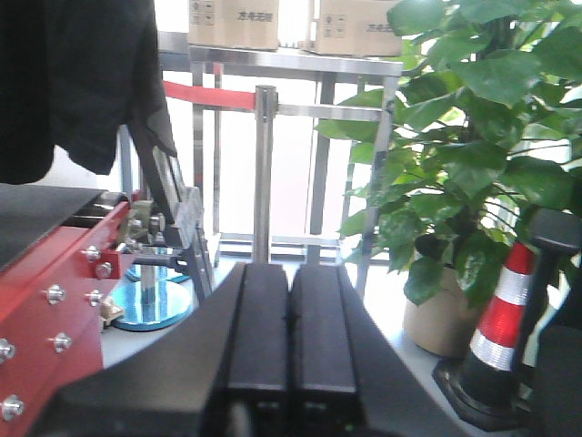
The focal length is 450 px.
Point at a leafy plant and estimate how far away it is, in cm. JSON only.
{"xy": [459, 196], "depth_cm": 125.0}
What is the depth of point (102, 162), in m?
0.62
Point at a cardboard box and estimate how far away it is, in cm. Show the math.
Location: (225, 23)
Edge pixels: (189, 25), (277, 25)
Span in pixels = 277 − 189 = 88 px
True span ≈ 25.3 cm
Distance from the camera = focal length × true span ÷ span in pixels = 450 × 25.3 ÷ 88 = 129.4 cm
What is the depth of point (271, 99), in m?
1.27
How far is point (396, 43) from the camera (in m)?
1.34
